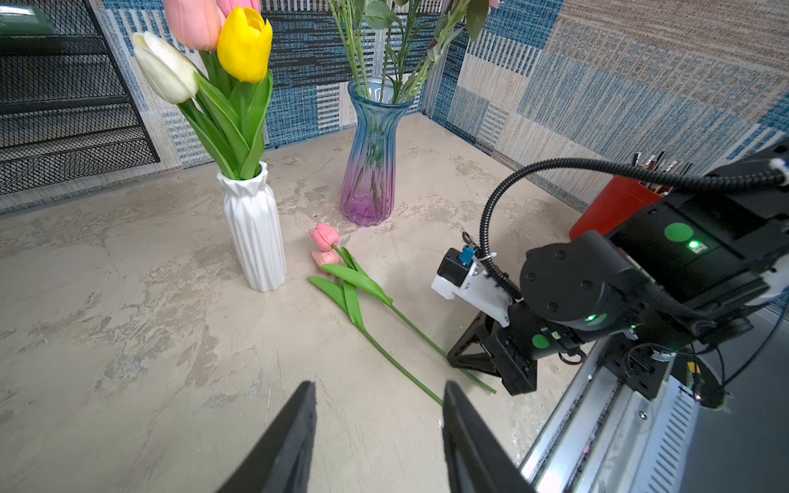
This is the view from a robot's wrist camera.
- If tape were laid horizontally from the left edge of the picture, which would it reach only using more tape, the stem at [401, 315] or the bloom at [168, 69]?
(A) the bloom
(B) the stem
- B
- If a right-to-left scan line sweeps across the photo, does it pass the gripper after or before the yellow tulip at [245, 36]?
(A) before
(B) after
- A
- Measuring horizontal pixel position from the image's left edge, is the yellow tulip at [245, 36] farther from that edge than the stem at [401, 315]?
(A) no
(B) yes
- A
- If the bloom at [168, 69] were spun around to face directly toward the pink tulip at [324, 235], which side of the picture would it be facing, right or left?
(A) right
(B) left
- A
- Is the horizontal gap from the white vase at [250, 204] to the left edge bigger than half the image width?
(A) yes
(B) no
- B
